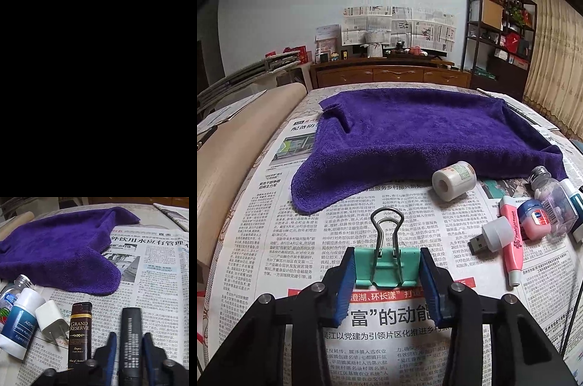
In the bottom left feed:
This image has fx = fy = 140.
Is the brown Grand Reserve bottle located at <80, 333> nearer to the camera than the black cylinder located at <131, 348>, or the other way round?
black cylinder
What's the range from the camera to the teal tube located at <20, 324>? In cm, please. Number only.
12.6
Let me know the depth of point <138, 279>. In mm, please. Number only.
171
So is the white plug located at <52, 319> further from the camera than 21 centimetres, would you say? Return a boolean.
false
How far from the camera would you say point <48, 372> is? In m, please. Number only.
0.067
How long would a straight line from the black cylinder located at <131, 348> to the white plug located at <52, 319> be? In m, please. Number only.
0.076
